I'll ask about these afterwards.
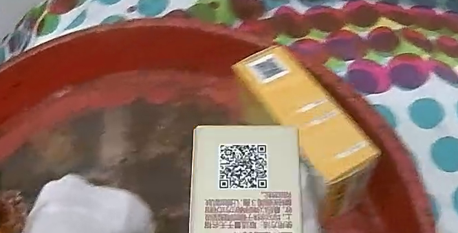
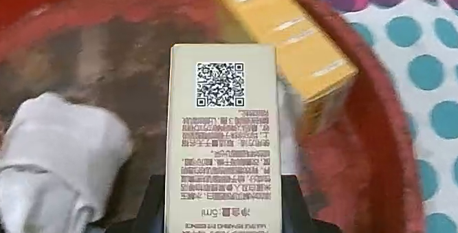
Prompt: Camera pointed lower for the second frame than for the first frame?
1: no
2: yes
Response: 2

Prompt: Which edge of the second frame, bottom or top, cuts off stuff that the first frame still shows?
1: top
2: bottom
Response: 1

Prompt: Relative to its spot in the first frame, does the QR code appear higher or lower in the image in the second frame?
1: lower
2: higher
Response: 2

